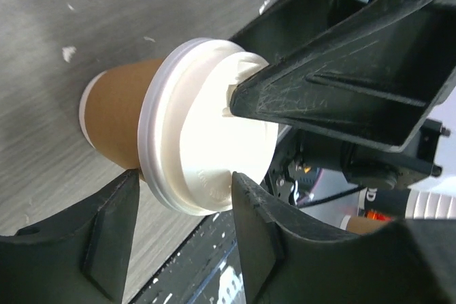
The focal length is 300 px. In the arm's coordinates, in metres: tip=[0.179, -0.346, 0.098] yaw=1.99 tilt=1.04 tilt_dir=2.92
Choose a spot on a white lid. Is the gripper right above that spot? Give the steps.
White lid: pixel (198, 144)
Going straight down, the gripper lands at: (184, 177)
Error right in the picture ≈ -0.010 m (measured in the arm's xy plane; from this camera angle, the point appears right of the landing spot)
Error up in the picture ≈ 0.019 m
Picture right, in the arm's axes = (cos(yaw), sin(yaw)) = (cos(1.99), sin(1.99)) = (-0.407, 0.913)
Picture up, in the arm's axes = (-sin(yaw), cos(yaw)) = (-0.913, -0.407)
Move = error right × picture right + error up × picture up = -0.010 × (-0.407, 0.913) + 0.019 × (-0.913, -0.407) = (-0.013, -0.017) m
Goal = tip + move = (0.179, -0.346) + (-0.013, -0.017) = (0.166, -0.363) m
Distance to move = √((-0.013)² + (-0.017)²) = 0.021 m
Lined up (within 0.02 m)? 0.021 ≥ 0.02, so no
